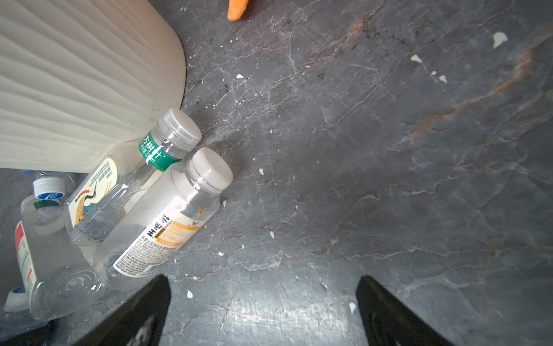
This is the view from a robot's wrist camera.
**Suppose the white-label bottle @ column 159, row 228 gets flicked horizontally so it leaves the picture as soon as possible. Does it go right or left?**
Left.

**Viewing the camera frame through a mirror by mistake, on which side of the gripper would the white-label bottle @ column 159, row 228 seem to be, left or right?**
Right.

